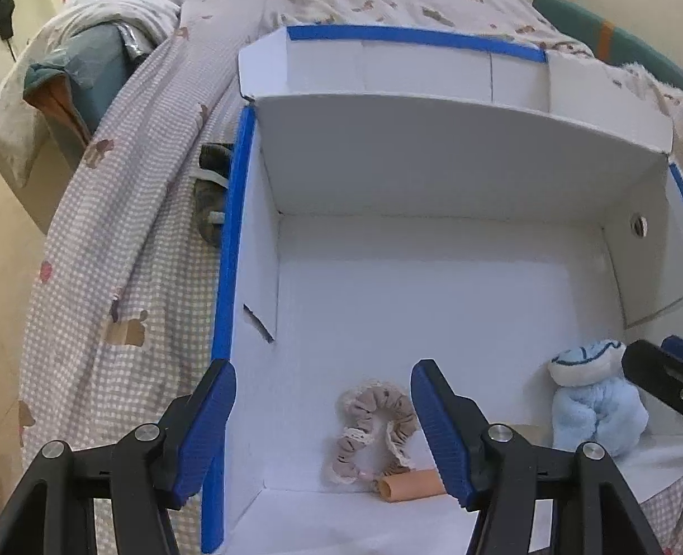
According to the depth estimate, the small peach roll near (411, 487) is 18.6 cm from the camera.
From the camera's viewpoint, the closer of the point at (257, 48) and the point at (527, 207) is the point at (257, 48).
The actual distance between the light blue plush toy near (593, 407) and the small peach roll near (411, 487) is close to 14.6 cm.
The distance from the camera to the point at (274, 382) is 23.4 cm.
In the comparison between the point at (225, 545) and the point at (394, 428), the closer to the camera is the point at (225, 545).
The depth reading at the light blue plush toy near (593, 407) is 19.1 cm.
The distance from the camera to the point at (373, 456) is 20.8 cm.
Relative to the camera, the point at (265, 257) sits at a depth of 21.9 cm.
